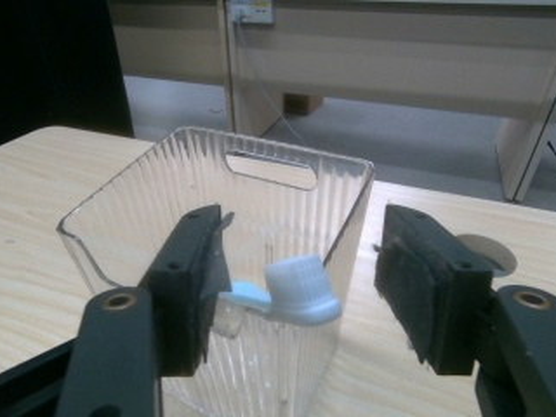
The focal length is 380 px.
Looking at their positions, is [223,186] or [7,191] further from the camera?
[7,191]

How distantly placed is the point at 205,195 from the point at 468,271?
0.566 ft

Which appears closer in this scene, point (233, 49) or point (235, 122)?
point (233, 49)

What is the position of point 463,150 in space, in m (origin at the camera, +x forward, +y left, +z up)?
(1.870, -0.908, 0.285)

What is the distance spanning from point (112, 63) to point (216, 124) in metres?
1.00

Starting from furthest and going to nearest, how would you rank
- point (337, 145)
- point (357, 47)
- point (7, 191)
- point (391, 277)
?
point (337, 145) > point (357, 47) > point (7, 191) > point (391, 277)

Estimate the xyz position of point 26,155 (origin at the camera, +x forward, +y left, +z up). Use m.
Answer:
(0.438, 0.298, 0.063)

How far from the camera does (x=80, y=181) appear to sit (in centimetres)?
38.6

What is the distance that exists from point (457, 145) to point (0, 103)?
1899 millimetres

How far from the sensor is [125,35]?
1.66 m

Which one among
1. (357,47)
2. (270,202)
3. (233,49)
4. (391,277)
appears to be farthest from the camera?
(233,49)

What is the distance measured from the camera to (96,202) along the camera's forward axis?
164 millimetres

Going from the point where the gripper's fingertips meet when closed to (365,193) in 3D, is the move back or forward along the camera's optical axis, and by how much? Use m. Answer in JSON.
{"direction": "forward", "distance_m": 0.042}

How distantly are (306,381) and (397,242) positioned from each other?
95 millimetres

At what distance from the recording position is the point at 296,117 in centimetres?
221.5

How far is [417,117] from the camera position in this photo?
220.0 cm

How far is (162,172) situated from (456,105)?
4.515ft

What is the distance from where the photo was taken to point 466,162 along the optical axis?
5.780 feet

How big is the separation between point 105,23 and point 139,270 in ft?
3.77

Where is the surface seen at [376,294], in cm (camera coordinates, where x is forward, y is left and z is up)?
(25.6, -6.6, -5.8)

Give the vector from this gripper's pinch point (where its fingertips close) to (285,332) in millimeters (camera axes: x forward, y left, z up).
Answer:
(1, 4, -29)

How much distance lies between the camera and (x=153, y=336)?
0.197 ft

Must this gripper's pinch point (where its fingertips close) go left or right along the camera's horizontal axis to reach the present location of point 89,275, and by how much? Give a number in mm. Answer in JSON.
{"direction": "left", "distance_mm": 84}

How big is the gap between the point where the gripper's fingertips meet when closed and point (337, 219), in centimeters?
8.0

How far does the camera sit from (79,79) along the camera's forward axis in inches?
46.77

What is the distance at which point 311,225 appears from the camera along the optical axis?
0.654ft
